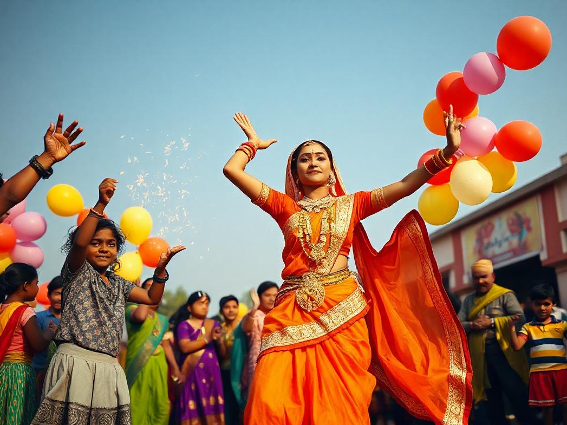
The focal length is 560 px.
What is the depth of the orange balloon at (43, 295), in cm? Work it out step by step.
Edges: (43, 282), (44, 305)
Physical size: about 31.6 cm
Size in the image = sqrt((44 - 43)^2 + (305 - 282)^2) = 23 px
Depth = focal length * physical size / size in the image = 560 * 31.6 / 23 = 769.4 cm
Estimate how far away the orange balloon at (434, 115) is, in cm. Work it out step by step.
Edges: (434, 98), (437, 135)
Physical size: about 34.5 cm
Size in the image = sqrt((437 - 434)^2 + (135 - 98)^2) = 37 px
Depth = focal length * physical size / size in the image = 560 * 34.5 / 37 = 522.2 cm
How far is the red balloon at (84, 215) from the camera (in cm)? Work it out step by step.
Edges: (75, 222), (107, 214)
Physical size: about 40.5 cm
Size in the image = sqrt((107 - 75)^2 + (222 - 214)^2) = 33 px
Depth = focal length * physical size / size in the image = 560 * 40.5 / 33 = 687.3 cm
